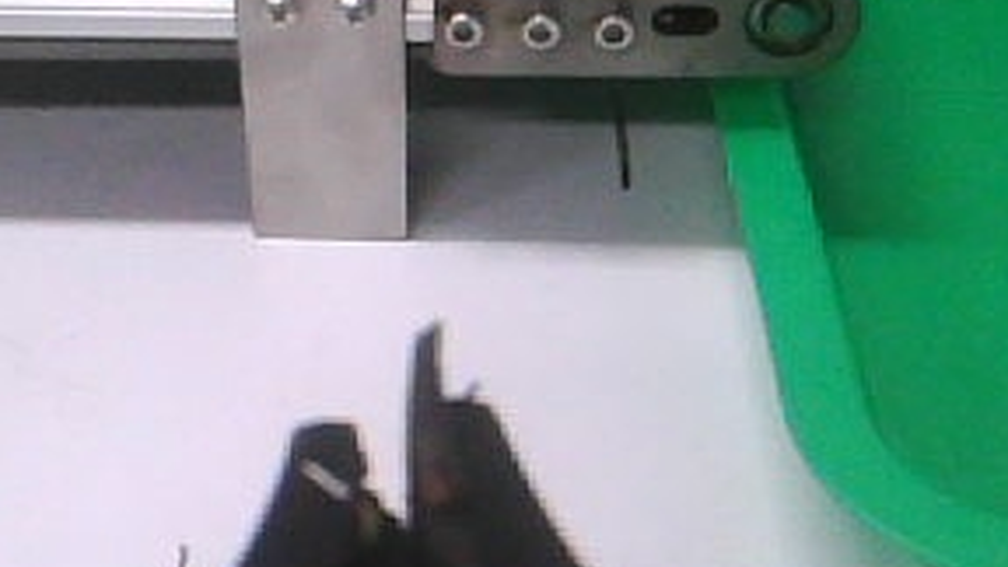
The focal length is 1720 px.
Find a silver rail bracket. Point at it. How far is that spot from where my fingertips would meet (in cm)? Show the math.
Where the fingertips would meet: pixel (410, 548), depth ~ 11.7 cm
Silver rail bracket: pixel (320, 29), depth ~ 33.6 cm
Ahead = object depth - fingertip depth = 33.6 - 11.7 = 21.9 cm
Right of the fingertips ~ -1.2 cm
Down from the fingertips ~ -4.1 cm
Total distance = sqrt(ahead**2 + right**2 + down**2) = sqrt(21.9**2 + (-1.2)**2 + (-4.1)**2) = 22.3 cm
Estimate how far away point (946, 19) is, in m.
0.433
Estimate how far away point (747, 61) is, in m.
0.334
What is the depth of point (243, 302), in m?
0.352
